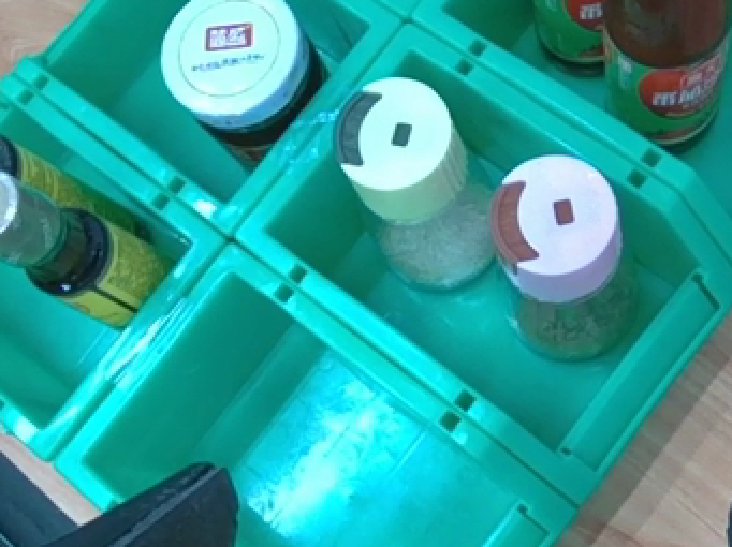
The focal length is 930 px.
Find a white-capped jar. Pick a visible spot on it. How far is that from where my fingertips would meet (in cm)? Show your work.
Where the fingertips would meet: pixel (478, 497), depth ≈ 14.9 cm
White-capped jar: pixel (243, 63), depth ≈ 38.1 cm
Forward = object depth - fingertip depth = 38.1 - 14.9 = 23.2 cm
Right of the fingertips ≈ -9.8 cm
Down from the fingertips ≈ -15.2 cm
Straight-line distance = √(forward² + right² + down²) = √(23.2² + (-9.8)² + (-15.2)²) = 29.4 cm
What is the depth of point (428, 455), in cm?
43.8
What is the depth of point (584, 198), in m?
0.336
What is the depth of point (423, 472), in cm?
43.7
